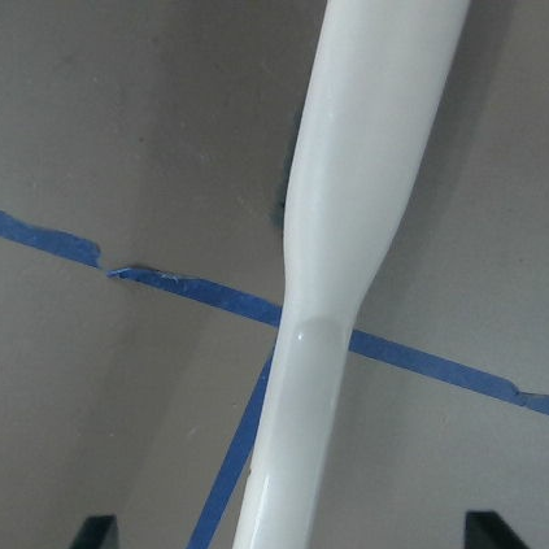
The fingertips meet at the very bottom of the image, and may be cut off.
<question>What is the forward (approach-axis) distance from the jaw tips to the brush handle (m)? Just the number.</question>
<answer>0.026</answer>
<question>Does reaching the brush handle mean moving the hand left or right?</question>
<answer>right</answer>
